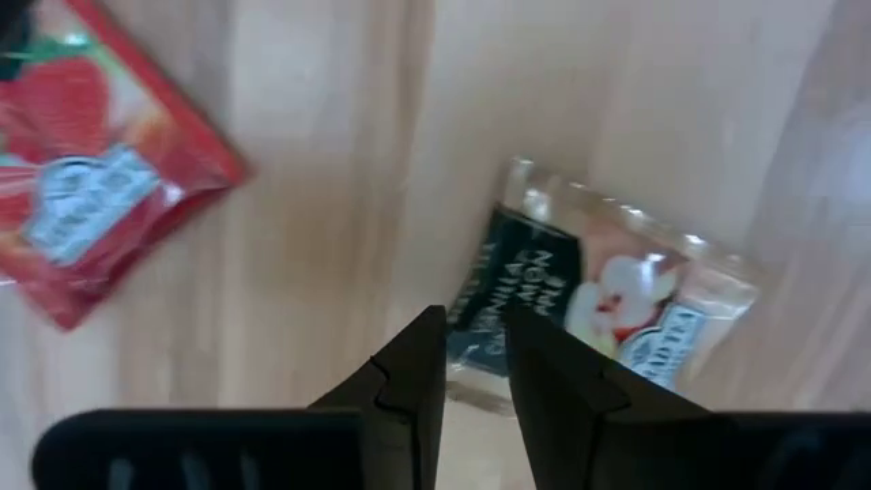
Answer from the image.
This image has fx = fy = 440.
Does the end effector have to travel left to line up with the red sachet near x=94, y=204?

Yes

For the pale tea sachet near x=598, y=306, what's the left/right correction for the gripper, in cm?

3.2 centimeters to the right

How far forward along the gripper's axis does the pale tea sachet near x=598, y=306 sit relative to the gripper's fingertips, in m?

0.008 meters

